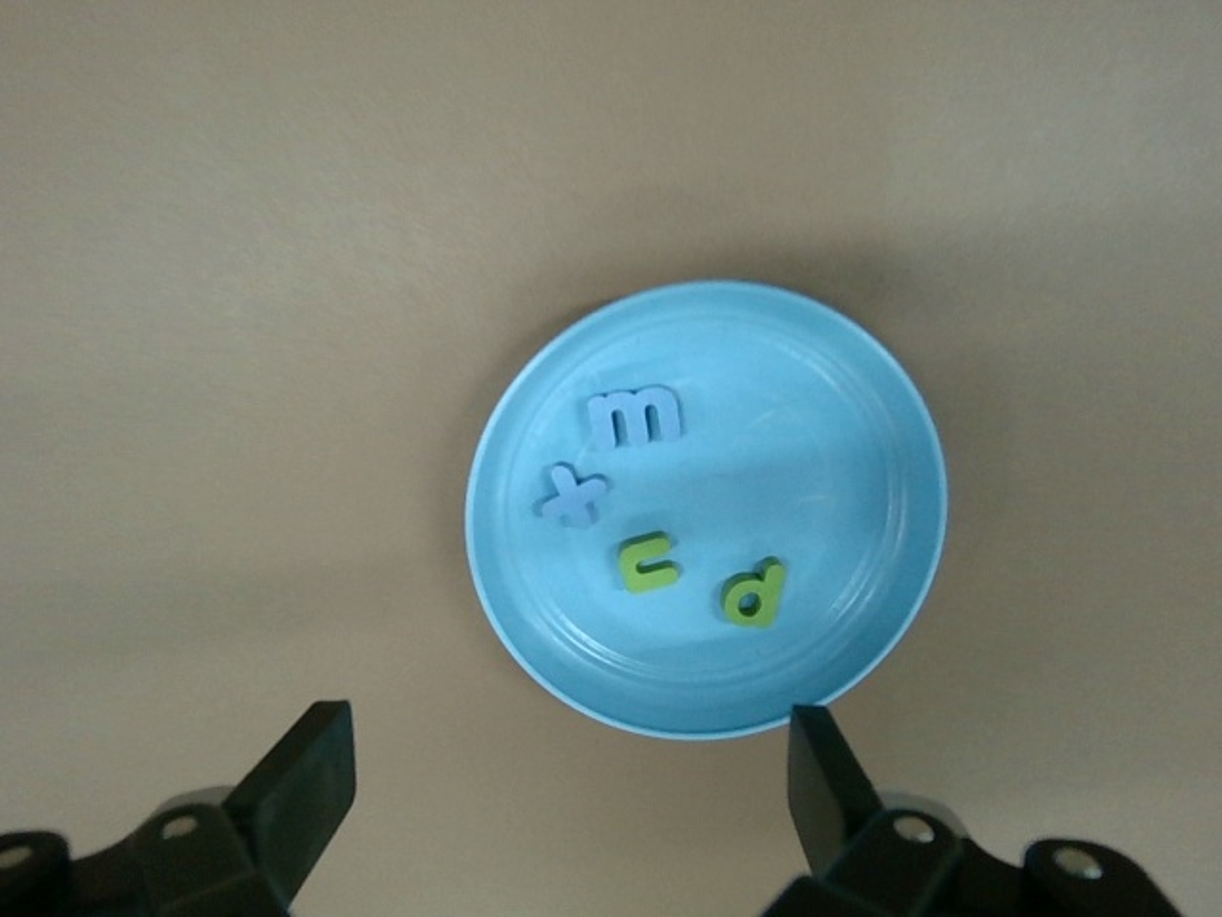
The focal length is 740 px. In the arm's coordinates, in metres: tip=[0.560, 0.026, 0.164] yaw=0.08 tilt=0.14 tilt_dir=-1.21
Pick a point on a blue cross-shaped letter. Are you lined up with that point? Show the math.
Blue cross-shaped letter: pixel (575, 497)
Going straight down, the gripper lands at: (578, 528)
Error right in the image: about -0.002 m
Error up in the image: about 0.015 m
Image right, in the arm's axes = (cos(yaw), sin(yaw)) = (cos(0.08), sin(0.08)) = (0.997, 0.080)
Image up, in the arm's axes = (-sin(yaw), cos(yaw)) = (-0.080, 0.997)
Move = error right * image right + error up * image up = -0.002 * (0.997, 0.080) + 0.015 * (-0.080, 0.997) = (-0.003, 0.015) m
Target = tip + move = (0.560, 0.026) + (-0.003, 0.015) = (0.557, 0.041) m
Length of the move = sqrt((-0.003)^2 + 0.015^2) = 0.015 m
Lined up (within 0.02 m)? 0.015 < 0.02, so yes
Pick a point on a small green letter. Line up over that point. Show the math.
Small green letter: pixel (642, 549)
Going straight down, the gripper lands at: (578, 528)
Error right in the image: about 0.026 m
Error up in the image: about -0.008 m
Image right, in the arm's axes = (cos(yaw), sin(yaw)) = (cos(0.08), sin(0.08)) = (0.997, 0.080)
Image up, in the arm's axes = (-sin(yaw), cos(yaw)) = (-0.080, 0.997)
Move = error right * image right + error up * image up = 0.026 * (0.997, 0.080) + (-0.008) * (-0.080, 0.997) = (0.027, -0.006) m
Target = tip + move = (0.560, 0.026) + (0.027, -0.006) = (0.587, 0.020) m
Length of the move = sqrt(0.027^2 + (-0.006)^2) = 0.028 m
Lined up to begin with (within 0.02 m)? 0.028 >= 0.02, so no
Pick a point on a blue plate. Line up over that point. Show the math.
Blue plate: pixel (707, 491)
Going straight down, the gripper lands at: (578, 528)
Error right in the image: about 0.056 m
Error up in the image: about 0.015 m
Image right, in the arm's axes = (cos(yaw), sin(yaw)) = (cos(0.08), sin(0.08)) = (0.997, 0.080)
Image up, in the arm's axes = (-sin(yaw), cos(yaw)) = (-0.080, 0.997)
Move = error right * image right + error up * image up = 0.056 * (0.997, 0.080) + 0.015 * (-0.080, 0.997) = (0.055, 0.019) m
Target = tip + move = (0.560, 0.026) + (0.055, 0.019) = (0.615, 0.045) m
Length of the move = sqrt(0.055^2 + 0.019^2) = 0.058 m
Lined up to begin with (within 0.02 m)? 0.058 >= 0.02, so no
